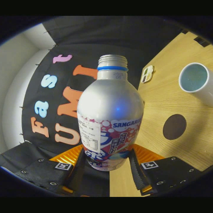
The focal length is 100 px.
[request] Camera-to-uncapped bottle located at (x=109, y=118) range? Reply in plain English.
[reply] 70 millimeters or so.
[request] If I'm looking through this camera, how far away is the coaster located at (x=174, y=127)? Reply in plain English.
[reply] The depth is 202 millimeters.
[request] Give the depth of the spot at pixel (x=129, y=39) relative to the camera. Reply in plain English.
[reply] The depth is 695 millimeters.
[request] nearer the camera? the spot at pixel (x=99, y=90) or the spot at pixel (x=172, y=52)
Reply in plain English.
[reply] Should be the spot at pixel (x=99, y=90).
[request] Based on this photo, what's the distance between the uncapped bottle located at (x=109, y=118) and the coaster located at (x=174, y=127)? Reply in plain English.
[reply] Looks like 226 millimeters.
